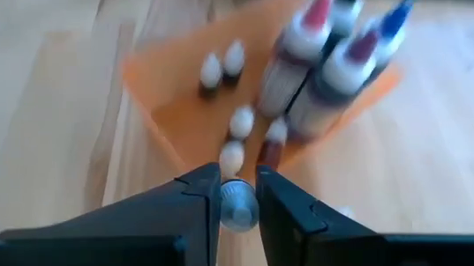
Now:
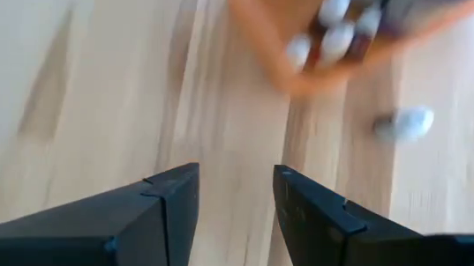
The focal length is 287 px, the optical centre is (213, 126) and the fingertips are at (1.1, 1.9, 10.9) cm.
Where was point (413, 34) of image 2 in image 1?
[315, 139]
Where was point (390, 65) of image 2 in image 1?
[305, 167]
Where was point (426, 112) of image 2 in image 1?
[349, 206]
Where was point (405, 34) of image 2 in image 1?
[309, 139]
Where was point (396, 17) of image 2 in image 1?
[296, 126]
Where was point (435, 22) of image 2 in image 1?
[329, 128]
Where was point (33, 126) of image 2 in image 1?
out of view
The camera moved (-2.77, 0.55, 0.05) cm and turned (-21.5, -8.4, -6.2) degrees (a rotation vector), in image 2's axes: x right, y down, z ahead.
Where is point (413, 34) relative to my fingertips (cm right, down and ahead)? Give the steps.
In image 1: (315, 139)
Lens distortion: small
Without the rotation = (315, 139) rotated by (21.5, 8.4, 6.2) degrees = (376, 40)
Disparity in x = 376 − 413 = -37 px
Pixels from centre = 376 − 213 = 163 px
Depth = (focal length × move right − pixels from centre × move ahead) ÷ disparity = (287 × (-2.77) − 163 × 0.05) ÷ (-37) = (-794.99 − 8.15) ÷ (-37) = -803.14 ÷ (-37) = 21.7 cm
Right of the camera ≈ 15.3 cm
Down from the camera ≈ -7.0 cm
From the fingertips = (right, down, depth) − fingertips = (15.3, -7.0, 21.7) − (1.1, 1.9, 10.9) = (14.2, -8.9, 10.8) cm
If I closed now, would that point be between the fingertips? no
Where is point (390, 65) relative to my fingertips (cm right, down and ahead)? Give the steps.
In image 1: (305, 167)
Lens distortion: small
Without the rotation = (305, 167) rotated by (21.5, 8.4, 6.2) degrees = (356, 70)
Disparity in x = 356 − 390 = -34 px
Pixels from centre = 356 − 213 = 143 px
Depth = (focal length × move right − pixels from centre × move ahead) ÷ disparity = (287 × (-2.77) − 143 × 0.05) ÷ (-34) = (-794.99 − 7.15) ÷ (-34) = -802.14 ÷ (-34) = 23.6 cm
Right of the camera = (x − centre x) × depth ÷ focal length = (390 − 213) × 23.6 ÷ 287 = 14.6 cm
Down from the camera = (y − centre y) × depth ÷ focal length = (65 − 126) × 23.6 ÷ 287 = -5.0 cm
From the fingertips = (right, down, depth) − fingertips = (14.6, -5.0, 23.6) − (1.1, 1.9, 10.9) = (13.5, -6.9, 12.7) cm
If I closed now, would that point be between the fingertips? no
